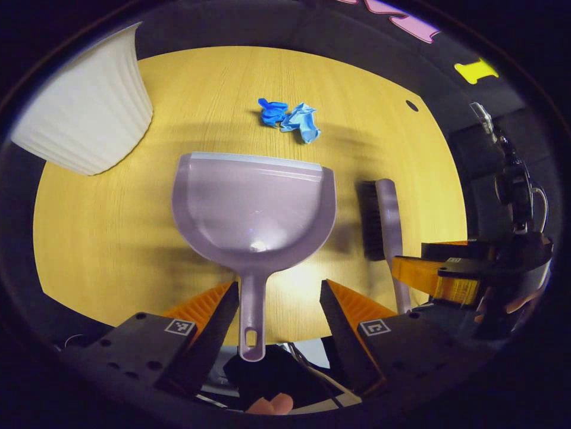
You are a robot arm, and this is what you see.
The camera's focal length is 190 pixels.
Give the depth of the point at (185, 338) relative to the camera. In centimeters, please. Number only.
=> 5.8
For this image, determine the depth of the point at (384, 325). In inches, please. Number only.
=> 2.6
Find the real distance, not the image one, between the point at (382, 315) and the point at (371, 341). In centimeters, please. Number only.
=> 3.3
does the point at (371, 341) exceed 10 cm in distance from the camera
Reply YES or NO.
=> NO
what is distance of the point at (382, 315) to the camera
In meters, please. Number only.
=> 0.084
